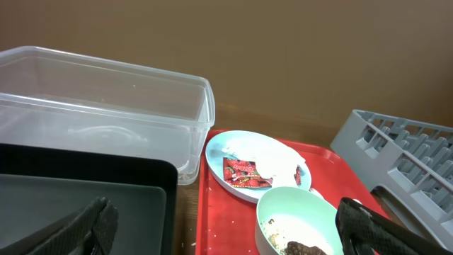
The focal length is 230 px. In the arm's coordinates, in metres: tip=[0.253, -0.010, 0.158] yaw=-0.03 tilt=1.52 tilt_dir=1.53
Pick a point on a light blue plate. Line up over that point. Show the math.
Light blue plate: pixel (250, 195)
Going straight down, the gripper lands: below the image
Offset right in the image ≈ 0.078 m
Offset up in the image ≈ 0.184 m
Image right, in the arm's axes = (cos(yaw), sin(yaw)) = (cos(-0.03), sin(-0.03)) = (1.000, -0.030)
Image up, in the arm's axes = (-sin(yaw), cos(yaw)) = (0.030, 1.000)
Move = offset right × image right + offset up × image up = 0.078 × (1.000, -0.030) + 0.184 × (0.030, 1.000) = (0.084, 0.182) m
Goal = tip + move = (0.253, -0.010) + (0.084, 0.182) = (0.337, 0.172) m
Distance to move = √(0.084² + 0.182²) = 0.200 m
Lined up before the move (within 0.02 m)? 0.200 ≥ 0.02, so no
